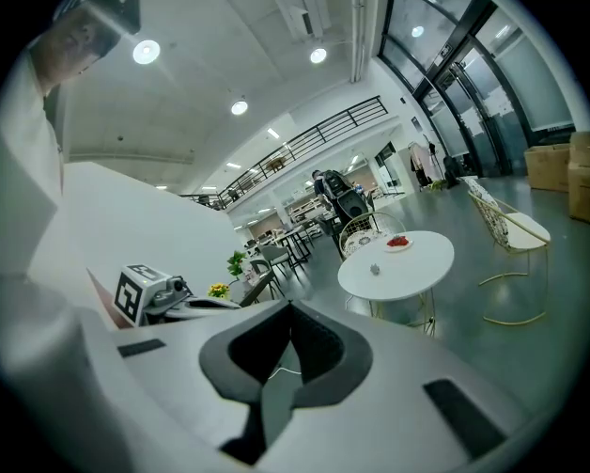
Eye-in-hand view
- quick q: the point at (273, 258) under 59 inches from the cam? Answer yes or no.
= no
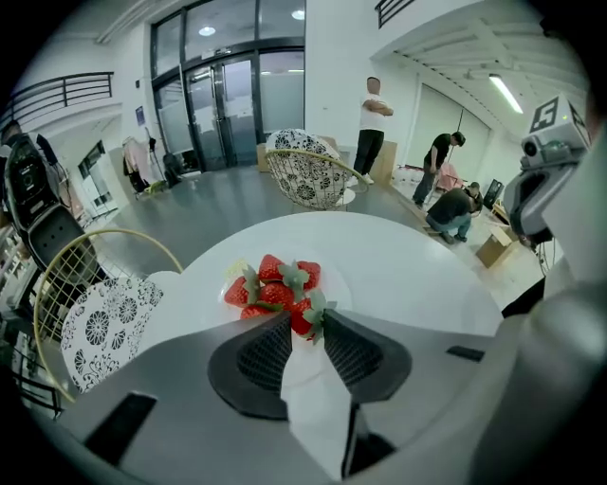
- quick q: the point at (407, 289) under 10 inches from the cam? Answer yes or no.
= yes
